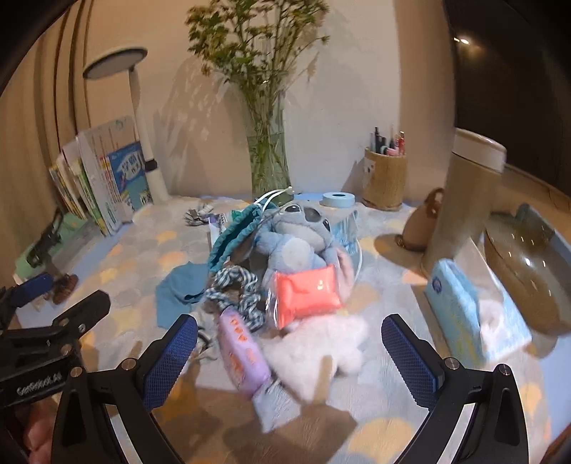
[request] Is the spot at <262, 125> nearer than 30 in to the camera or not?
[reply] yes
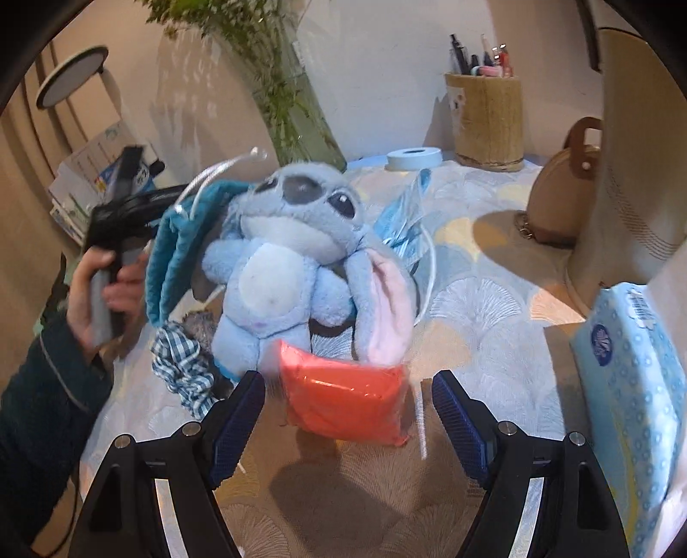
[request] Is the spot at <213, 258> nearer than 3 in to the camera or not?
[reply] no
